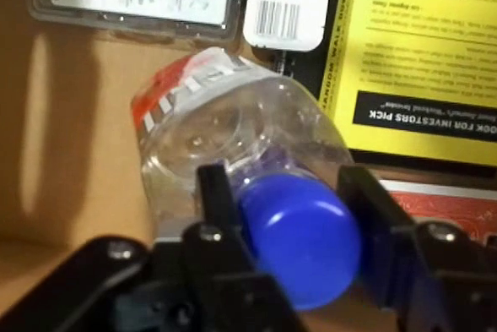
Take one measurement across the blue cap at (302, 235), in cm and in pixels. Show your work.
Physical size ≈ 3.4 cm
Edge pixels: (282, 174), (326, 304)
Apparent size = √((326 - 282)² + (304 - 174)²) = 137 px
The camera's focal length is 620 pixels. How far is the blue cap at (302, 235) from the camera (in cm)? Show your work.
Distance from the camera = focal length × physical size / apparent size = 620 × 3.4 / 137 = 15.4 cm
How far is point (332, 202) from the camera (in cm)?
15.3
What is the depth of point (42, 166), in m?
0.40
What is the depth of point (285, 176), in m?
0.16
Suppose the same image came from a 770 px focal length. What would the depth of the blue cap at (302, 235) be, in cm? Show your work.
Distance from the camera = focal length × physical size / apparent size = 770 × 3.4 / 137 = 19.1 cm
